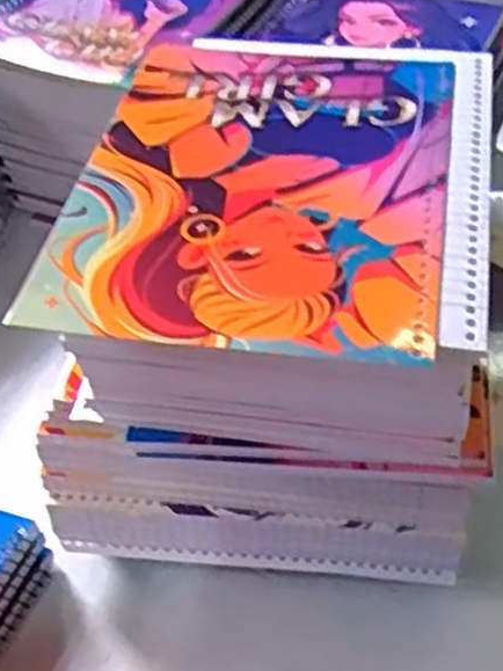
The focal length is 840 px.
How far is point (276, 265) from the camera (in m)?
0.332
